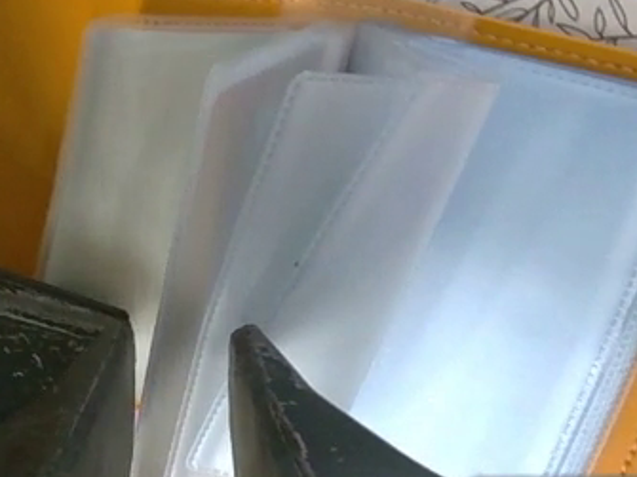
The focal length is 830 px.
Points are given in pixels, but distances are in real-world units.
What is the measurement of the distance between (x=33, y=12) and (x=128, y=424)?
0.072 meters

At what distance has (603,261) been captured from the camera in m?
0.163

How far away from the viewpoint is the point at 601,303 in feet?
0.545

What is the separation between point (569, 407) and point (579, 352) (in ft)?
0.041

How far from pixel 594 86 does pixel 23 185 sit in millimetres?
105

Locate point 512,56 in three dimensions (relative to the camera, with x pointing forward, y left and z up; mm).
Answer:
(158, -35, 33)

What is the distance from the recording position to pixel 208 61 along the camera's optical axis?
145 mm

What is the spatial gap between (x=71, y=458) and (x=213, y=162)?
81mm

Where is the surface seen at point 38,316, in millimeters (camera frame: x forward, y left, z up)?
(135, 48, -13)

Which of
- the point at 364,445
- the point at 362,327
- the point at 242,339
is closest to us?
the point at 364,445

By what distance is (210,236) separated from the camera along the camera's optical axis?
0.530ft

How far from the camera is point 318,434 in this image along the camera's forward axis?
9.2cm

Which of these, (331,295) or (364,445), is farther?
(331,295)

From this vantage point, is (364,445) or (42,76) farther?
(42,76)

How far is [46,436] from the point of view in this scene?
8.7cm

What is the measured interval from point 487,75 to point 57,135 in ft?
0.264

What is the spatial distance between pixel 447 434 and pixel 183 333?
0.062m

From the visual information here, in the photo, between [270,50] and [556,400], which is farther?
[556,400]

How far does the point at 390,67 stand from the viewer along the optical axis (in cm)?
15.5

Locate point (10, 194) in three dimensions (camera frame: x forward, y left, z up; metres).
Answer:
(0.150, 0.059, 0.008)

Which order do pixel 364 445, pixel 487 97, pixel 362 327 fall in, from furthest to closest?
pixel 362 327 > pixel 487 97 > pixel 364 445

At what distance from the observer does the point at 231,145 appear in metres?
0.153

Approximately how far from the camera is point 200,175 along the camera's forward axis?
0.503 ft
